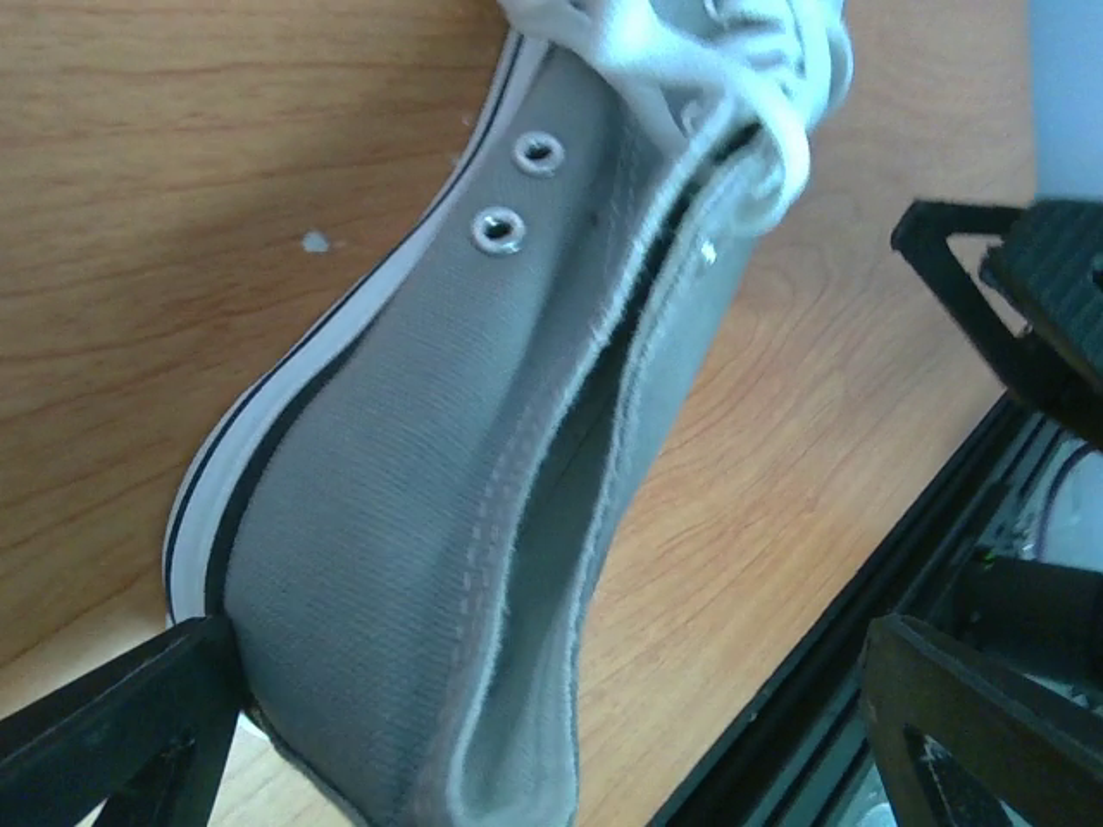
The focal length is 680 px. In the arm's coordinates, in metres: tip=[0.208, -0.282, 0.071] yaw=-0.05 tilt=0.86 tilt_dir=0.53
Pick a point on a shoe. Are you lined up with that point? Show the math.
Shoe: at (397, 516)
Going straight down, the gripper lands at: (537, 654)
Gap right in the image ≈ -0.015 m
Gap up in the image ≈ 0.020 m
Image right, in the arm's axes = (cos(yaw), sin(yaw)) = (cos(-0.05), sin(-0.05)) = (0.999, -0.050)
Image up, in the arm's axes = (-sin(yaw), cos(yaw)) = (0.050, 0.999)
Move = gap right · image right + gap up · image up = -0.015 · (0.999, -0.050) + 0.020 · (0.050, 0.999) = (-0.014, 0.021) m
New position = tip + move = (0.208, -0.282) + (-0.014, 0.021) = (0.194, -0.261) m
Length of the move = √((-0.014)² + 0.021²) = 0.025 m
Lined up (within 0.02 m)? 0.025 ≥ 0.02, so no
